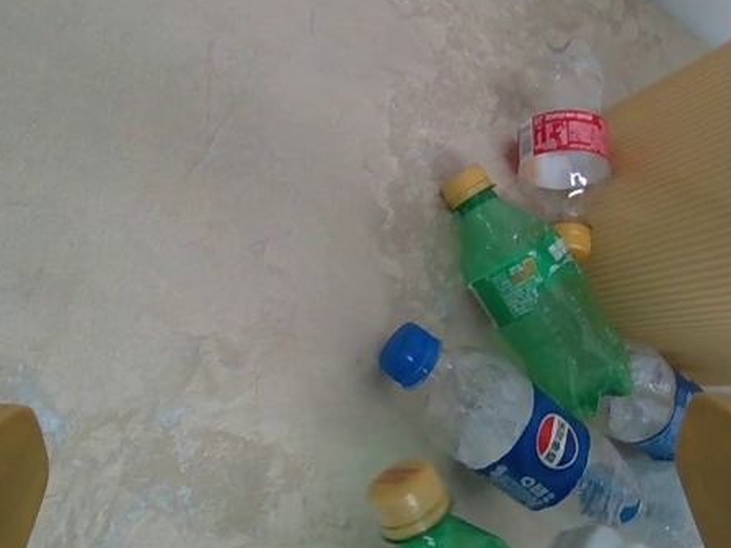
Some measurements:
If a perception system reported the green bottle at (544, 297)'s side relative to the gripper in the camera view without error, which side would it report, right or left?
right
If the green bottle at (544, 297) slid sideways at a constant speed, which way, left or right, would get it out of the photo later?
left
